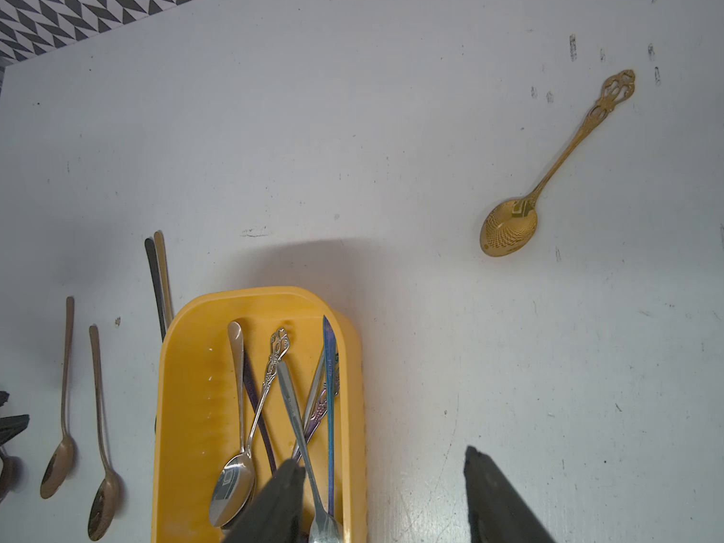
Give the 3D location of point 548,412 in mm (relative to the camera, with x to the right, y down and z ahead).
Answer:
(134, 95, 227)

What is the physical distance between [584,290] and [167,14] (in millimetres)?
555

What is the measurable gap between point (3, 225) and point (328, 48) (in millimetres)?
510

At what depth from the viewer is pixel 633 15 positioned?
0.261 metres

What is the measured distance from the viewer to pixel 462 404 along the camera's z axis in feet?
0.799

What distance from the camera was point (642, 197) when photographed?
23.6 cm

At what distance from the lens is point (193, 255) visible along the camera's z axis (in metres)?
0.346

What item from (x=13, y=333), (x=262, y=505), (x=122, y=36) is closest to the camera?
(x=262, y=505)

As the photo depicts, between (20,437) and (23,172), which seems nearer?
(20,437)

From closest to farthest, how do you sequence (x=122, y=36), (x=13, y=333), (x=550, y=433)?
(x=550, y=433) → (x=13, y=333) → (x=122, y=36)

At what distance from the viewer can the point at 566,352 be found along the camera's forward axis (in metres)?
0.231

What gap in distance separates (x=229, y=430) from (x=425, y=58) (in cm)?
37.2

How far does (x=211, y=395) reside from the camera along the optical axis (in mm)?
291

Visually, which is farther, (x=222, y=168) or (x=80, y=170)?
(x=80, y=170)

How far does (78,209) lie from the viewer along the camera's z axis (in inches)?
16.34

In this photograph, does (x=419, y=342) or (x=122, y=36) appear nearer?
(x=419, y=342)

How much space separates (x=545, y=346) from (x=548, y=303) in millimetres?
30

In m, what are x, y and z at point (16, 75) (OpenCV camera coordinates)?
(-0.541, -0.284, 0.519)

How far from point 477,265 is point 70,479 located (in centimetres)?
47.8

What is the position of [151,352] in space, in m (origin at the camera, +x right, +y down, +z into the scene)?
(-0.224, 0.081, 0.340)

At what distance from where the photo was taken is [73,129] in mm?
449

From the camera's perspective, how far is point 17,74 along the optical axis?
20.42 inches

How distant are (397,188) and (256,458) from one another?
25.9 cm
